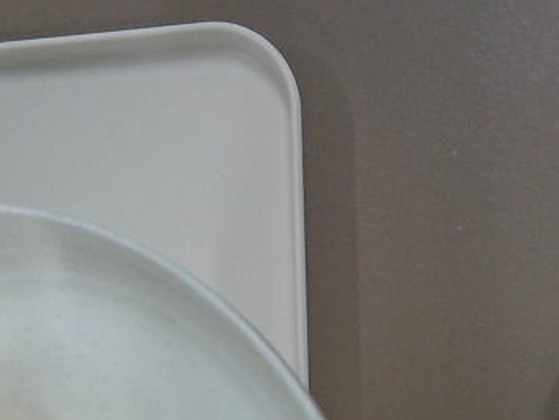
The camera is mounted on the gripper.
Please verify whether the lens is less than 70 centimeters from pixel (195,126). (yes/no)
Yes
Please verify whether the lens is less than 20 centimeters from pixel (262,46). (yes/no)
No
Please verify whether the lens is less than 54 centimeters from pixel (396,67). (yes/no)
Yes
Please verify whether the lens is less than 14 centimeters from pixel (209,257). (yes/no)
No
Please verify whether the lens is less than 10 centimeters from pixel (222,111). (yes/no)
No
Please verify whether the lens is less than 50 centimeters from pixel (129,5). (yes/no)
Yes
